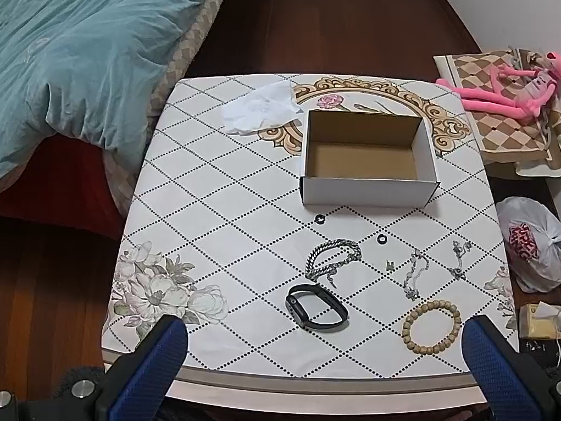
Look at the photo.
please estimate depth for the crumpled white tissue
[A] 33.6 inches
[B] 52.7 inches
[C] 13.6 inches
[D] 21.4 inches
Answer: [D] 21.4 inches
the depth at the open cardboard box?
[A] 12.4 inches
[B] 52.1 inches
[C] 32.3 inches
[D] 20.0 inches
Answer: [D] 20.0 inches
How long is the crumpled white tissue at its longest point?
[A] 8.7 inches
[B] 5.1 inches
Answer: [B] 5.1 inches
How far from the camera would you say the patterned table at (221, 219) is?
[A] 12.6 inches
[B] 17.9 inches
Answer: [B] 17.9 inches
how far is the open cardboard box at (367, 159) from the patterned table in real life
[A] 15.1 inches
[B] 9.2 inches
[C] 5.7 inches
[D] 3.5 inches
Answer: [B] 9.2 inches
